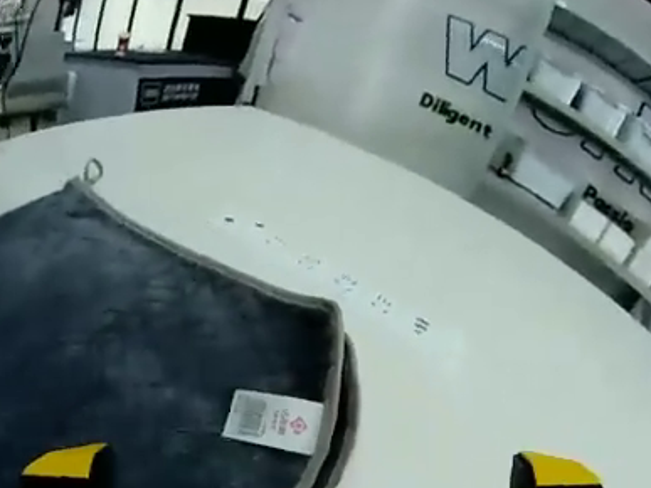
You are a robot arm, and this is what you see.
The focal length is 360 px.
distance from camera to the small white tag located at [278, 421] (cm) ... 18.6
